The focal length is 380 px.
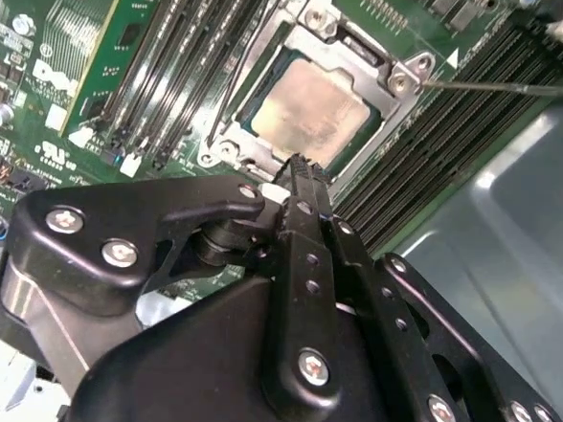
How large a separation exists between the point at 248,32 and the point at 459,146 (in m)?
0.114

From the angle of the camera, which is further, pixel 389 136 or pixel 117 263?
pixel 389 136

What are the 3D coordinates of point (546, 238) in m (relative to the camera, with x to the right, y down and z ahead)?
(0.107, 0.011, 0.154)

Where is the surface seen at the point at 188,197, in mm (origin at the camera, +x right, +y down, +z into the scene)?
(-24, -3, 95)

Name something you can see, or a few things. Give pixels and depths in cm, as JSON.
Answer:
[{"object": "thin metal rod", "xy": [506, 87], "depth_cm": 16.9}, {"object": "cpu cover", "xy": [362, 58], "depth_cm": 15.9}]

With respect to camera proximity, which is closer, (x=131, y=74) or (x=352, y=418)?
(x=352, y=418)

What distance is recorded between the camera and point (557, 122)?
17.6 cm

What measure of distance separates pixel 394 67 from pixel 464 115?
4.4 centimetres

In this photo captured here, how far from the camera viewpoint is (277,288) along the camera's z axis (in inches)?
3.24

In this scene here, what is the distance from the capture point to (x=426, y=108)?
17.7 centimetres

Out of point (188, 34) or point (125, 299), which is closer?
point (125, 299)

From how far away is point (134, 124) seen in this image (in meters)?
0.174

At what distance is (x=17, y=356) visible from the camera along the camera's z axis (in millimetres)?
220

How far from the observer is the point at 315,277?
87mm

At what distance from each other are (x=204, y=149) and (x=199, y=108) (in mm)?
21

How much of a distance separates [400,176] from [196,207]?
5.16 inches

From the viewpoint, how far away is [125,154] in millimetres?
172

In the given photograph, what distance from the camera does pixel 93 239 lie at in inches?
2.67
